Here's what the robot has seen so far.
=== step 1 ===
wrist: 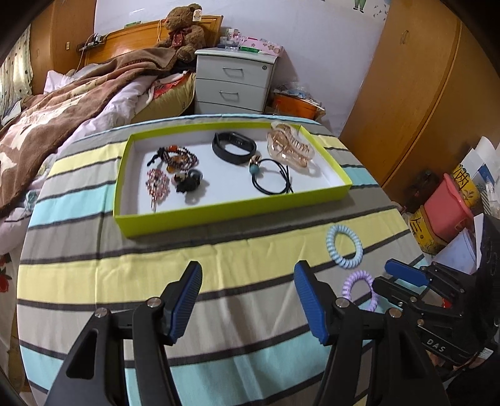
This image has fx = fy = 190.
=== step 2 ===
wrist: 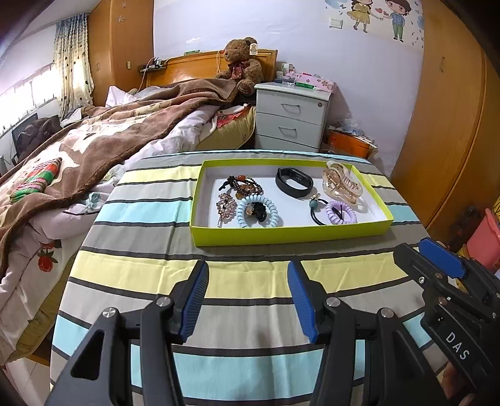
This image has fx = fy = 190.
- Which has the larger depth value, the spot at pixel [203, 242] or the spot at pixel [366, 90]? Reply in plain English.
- the spot at pixel [366, 90]
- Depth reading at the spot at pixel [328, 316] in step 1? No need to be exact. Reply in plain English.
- Its depth is about 3 inches.
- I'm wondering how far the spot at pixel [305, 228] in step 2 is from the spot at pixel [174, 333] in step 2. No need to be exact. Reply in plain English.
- They're about 7 inches apart.
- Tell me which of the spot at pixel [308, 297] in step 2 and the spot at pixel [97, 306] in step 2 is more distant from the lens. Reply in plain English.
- I'd go with the spot at pixel [97, 306] in step 2.
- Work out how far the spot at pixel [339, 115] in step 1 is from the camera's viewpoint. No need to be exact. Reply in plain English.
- The depth is 48 inches.
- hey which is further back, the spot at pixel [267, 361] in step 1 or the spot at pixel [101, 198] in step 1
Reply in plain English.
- I'd go with the spot at pixel [101, 198] in step 1.
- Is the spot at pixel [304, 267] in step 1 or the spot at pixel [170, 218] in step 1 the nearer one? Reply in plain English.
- The spot at pixel [304, 267] in step 1, I think.
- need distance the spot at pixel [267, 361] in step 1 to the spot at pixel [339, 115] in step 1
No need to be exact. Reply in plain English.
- ~62 inches
